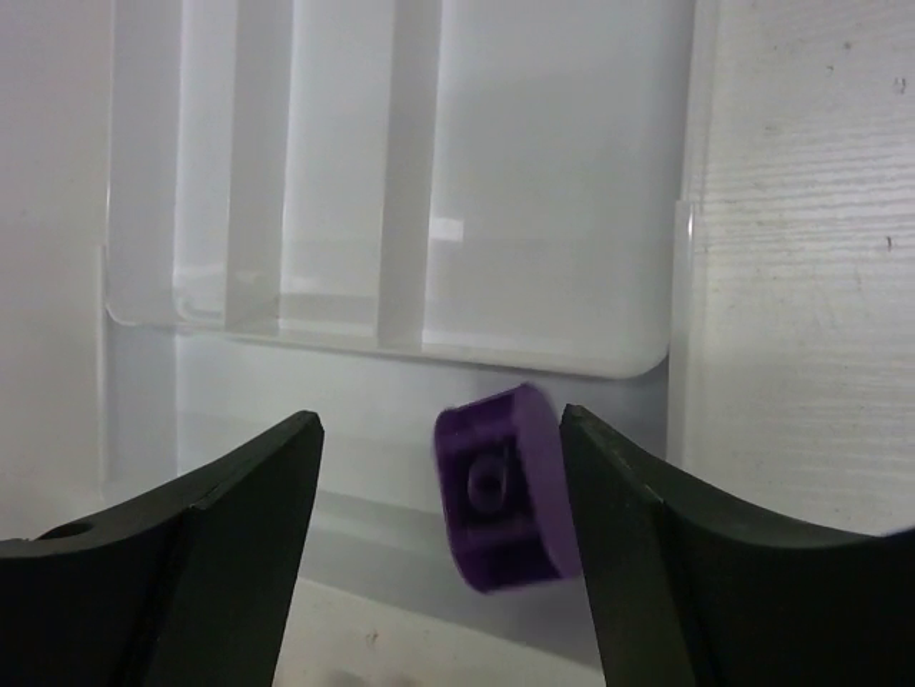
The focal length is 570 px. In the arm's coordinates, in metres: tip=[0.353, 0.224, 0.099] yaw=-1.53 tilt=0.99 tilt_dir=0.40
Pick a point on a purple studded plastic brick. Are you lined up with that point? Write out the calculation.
Purple studded plastic brick: at (496, 444)
Going straight down, the gripper lands at: (494, 410)
Gap right in the picture ≈ 0.002 m
Gap up in the picture ≈ -0.010 m
Picture right, in the arm's axes = (cos(yaw), sin(yaw)) = (cos(-1.53), sin(-1.53)) = (0.041, -0.999)
Picture up, in the arm's axes = (-sin(yaw), cos(yaw)) = (0.999, 0.041)
Move = gap right * picture right + gap up * picture up = 0.002 * (0.041, -0.999) + (-0.010) * (0.999, 0.041) = (-0.010, -0.002) m
Goal = tip + move = (0.353, 0.224) + (-0.010, -0.002) = (0.343, 0.222) m
Distance to move = sqrt((-0.010)^2 + (-0.002)^2) = 0.010 m
Lined up (within 0.02 m)? 0.010 < 0.02, so yes
